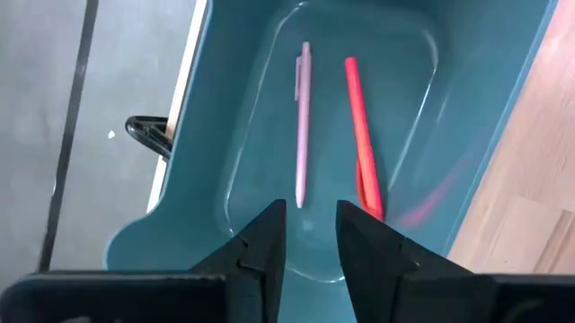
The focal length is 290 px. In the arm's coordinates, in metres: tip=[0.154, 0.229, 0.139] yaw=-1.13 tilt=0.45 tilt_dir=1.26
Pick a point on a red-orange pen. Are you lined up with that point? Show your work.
Red-orange pen: pixel (368, 187)
Going straight down, the gripper lands at: (359, 177)
Gap right in the image: about 0.007 m
Gap up in the image: about -0.008 m
Image right, in the arm's axes = (cos(yaw), sin(yaw)) = (cos(-1.13), sin(-1.13)) = (0.427, -0.904)
Image up, in the arm's axes = (-sin(yaw), cos(yaw)) = (0.904, 0.427)
Move = gap right * image right + gap up * image up = 0.007 * (0.427, -0.904) + (-0.008) * (0.904, 0.427) = (-0.004, -0.010) m
Target = tip + move = (0.154, 0.229) + (-0.004, -0.010) = (0.150, 0.219) m
Distance to move = sqrt((-0.004)^2 + (-0.010)^2) = 0.011 m
Lined up (within 0.02 m)? 0.011 < 0.02, so yes
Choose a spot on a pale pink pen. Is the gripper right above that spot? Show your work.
Pale pink pen: pixel (304, 59)
Going straight down, the gripper lands at: (359, 177)
Gap right in the image: about -0.049 m
Gap up in the image: about 0.104 m
Image right, in the arm's axes = (cos(yaw), sin(yaw)) = (cos(-1.13), sin(-1.13)) = (0.427, -0.904)
Image up, in the arm's axes = (-sin(yaw), cos(yaw)) = (0.904, 0.427)
Move = gap right * image right + gap up * image up = -0.049 * (0.427, -0.904) + 0.104 * (0.904, 0.427) = (0.073, 0.089) m
Target = tip + move = (0.154, 0.229) + (0.073, 0.089) = (0.227, 0.318) m
Distance to move = sqrt(0.073^2 + 0.089^2) = 0.115 m
Lined up (within 0.02 m)? 0.115 >= 0.02, so no
